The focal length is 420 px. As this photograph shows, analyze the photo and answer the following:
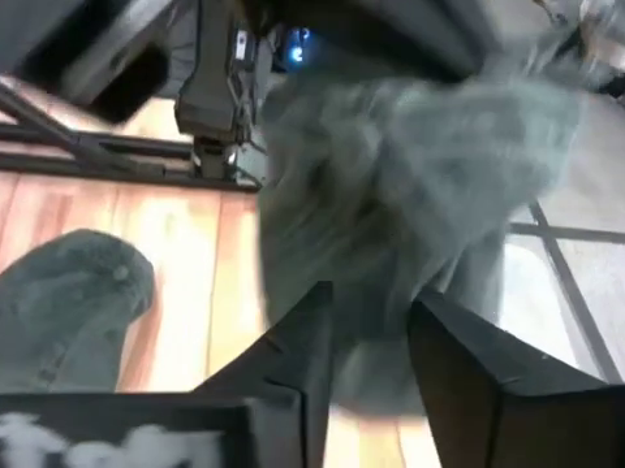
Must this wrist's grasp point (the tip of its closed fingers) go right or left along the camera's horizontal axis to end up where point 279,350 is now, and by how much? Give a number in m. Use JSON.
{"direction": "left", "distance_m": 0.022}

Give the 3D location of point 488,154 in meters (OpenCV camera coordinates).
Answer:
(0.042, -0.019, 0.098)

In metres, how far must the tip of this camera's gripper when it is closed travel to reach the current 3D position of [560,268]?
2.102

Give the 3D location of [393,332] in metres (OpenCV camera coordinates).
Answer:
(0.021, 0.025, 0.105)

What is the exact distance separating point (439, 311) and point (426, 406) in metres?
0.021

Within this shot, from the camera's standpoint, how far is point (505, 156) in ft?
0.319

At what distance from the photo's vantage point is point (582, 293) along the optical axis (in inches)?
71.22

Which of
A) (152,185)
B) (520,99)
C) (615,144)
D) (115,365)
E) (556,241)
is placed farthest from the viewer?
(615,144)

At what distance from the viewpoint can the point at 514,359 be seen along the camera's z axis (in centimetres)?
6.4

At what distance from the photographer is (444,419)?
0.256 ft

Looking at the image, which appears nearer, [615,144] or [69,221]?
[69,221]

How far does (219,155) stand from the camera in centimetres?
58.5

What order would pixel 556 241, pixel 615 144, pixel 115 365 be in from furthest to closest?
pixel 615 144, pixel 556 241, pixel 115 365

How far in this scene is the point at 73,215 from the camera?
0.555 metres

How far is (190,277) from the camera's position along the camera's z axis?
53.7 centimetres

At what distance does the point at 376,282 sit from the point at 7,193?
0.607 metres

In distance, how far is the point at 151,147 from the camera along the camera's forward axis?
2.037 ft

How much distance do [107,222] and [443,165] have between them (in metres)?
0.545

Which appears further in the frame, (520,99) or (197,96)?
(197,96)

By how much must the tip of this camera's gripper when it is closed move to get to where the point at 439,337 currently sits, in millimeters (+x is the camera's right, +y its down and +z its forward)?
(7, 2, -30)

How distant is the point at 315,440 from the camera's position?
7.2 cm

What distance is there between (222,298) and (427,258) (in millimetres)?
458

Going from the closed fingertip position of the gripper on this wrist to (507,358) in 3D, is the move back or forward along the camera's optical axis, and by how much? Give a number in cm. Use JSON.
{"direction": "back", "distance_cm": 4.4}

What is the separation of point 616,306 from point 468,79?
7.141 feet

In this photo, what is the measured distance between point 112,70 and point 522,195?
0.352ft

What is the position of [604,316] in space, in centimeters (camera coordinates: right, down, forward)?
(127.6, 36.1, 175.3)

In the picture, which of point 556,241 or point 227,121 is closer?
point 227,121
